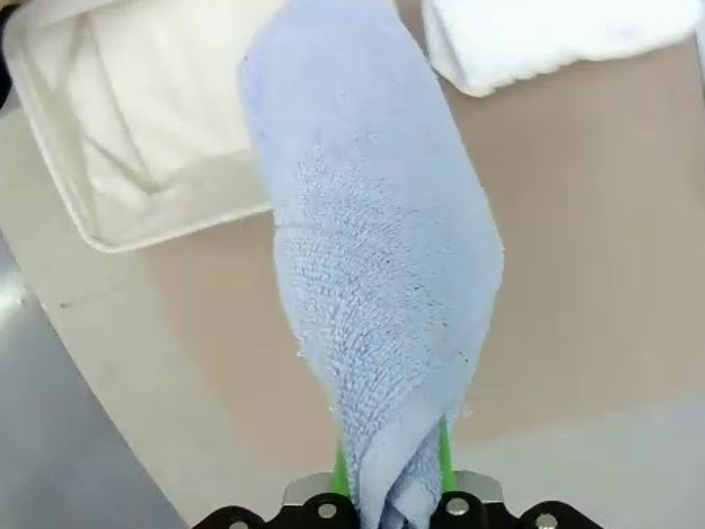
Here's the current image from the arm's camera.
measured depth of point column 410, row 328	12.6 cm
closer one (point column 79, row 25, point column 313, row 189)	Point column 313, row 189
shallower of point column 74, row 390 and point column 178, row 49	Point column 178, row 49
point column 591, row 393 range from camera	60.6 cm
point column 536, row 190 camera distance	50.9 cm
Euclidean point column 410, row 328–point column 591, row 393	56.3 cm
